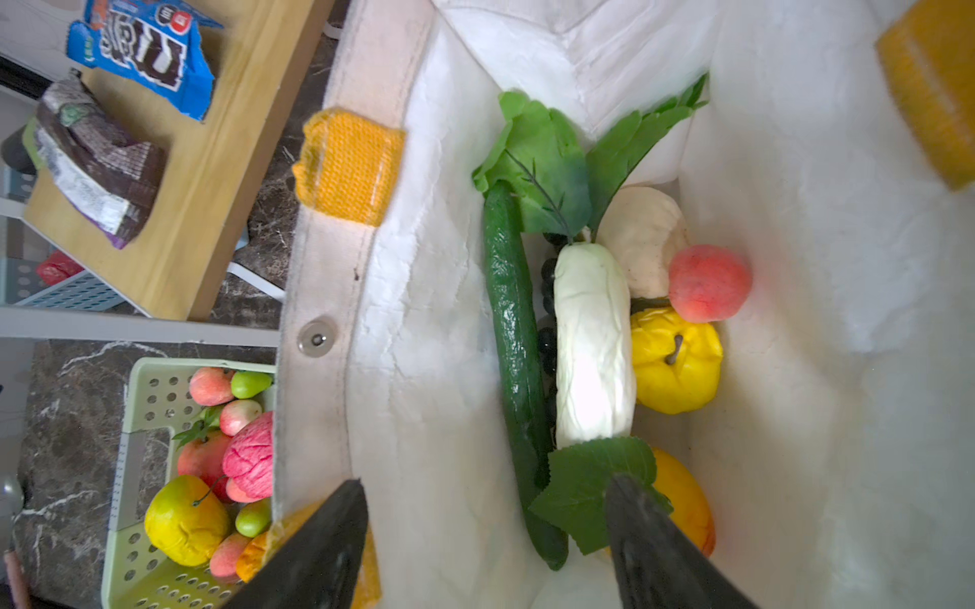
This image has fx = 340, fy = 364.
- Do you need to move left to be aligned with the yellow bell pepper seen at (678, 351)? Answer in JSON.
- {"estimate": false}
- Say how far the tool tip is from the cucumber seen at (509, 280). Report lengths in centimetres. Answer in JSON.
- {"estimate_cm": 12.6}
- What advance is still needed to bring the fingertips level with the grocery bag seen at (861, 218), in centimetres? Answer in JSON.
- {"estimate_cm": 3.9}
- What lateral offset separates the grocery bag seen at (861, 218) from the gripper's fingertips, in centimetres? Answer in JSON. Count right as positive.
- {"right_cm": 11.4}
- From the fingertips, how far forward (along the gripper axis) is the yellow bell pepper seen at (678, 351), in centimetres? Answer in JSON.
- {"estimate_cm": 10.7}
